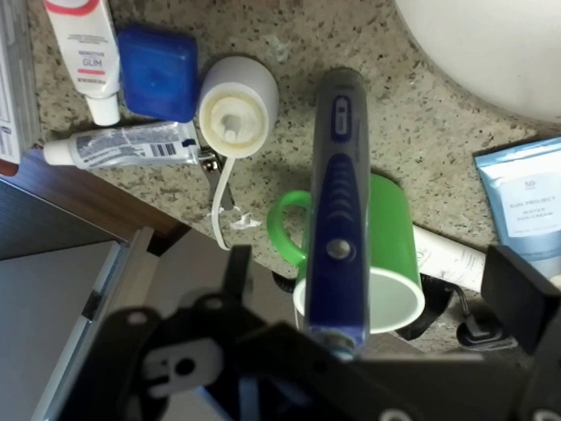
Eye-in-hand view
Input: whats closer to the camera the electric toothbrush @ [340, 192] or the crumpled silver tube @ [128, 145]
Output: The electric toothbrush
